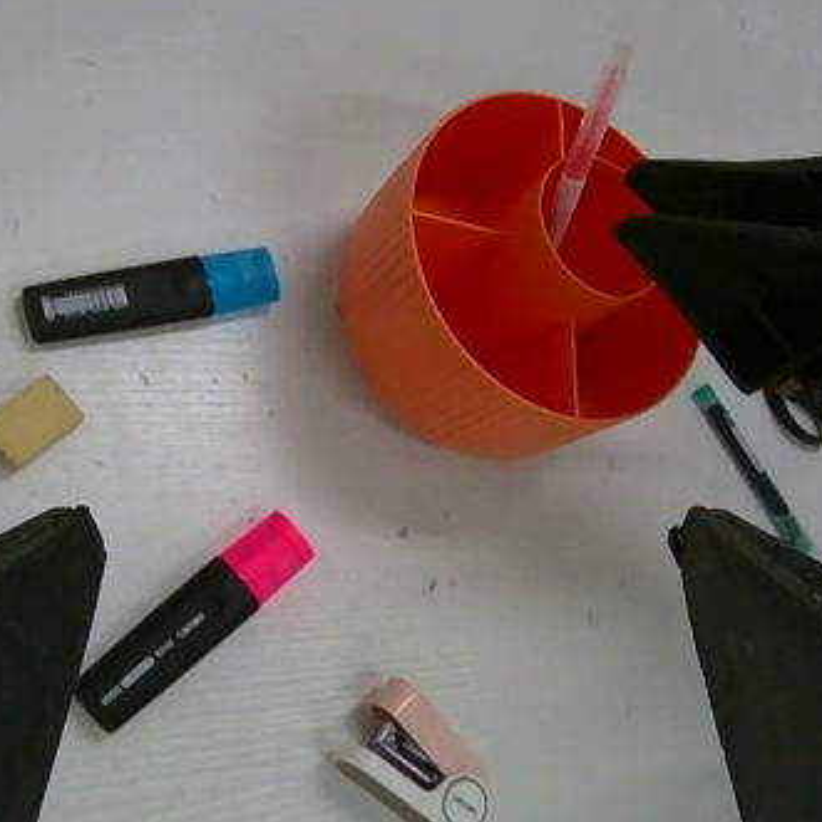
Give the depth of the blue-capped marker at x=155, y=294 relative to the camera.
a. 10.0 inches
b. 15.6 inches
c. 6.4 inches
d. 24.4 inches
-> b. 15.6 inches
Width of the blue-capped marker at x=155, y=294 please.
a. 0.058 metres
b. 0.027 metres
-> b. 0.027 metres
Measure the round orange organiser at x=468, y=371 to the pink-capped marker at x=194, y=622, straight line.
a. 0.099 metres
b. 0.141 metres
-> b. 0.141 metres
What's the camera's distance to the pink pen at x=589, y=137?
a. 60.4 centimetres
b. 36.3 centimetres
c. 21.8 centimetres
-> b. 36.3 centimetres
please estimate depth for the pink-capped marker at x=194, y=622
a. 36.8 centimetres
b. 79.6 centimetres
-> a. 36.8 centimetres
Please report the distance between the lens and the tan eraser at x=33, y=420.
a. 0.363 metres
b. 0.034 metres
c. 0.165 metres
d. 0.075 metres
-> a. 0.363 metres
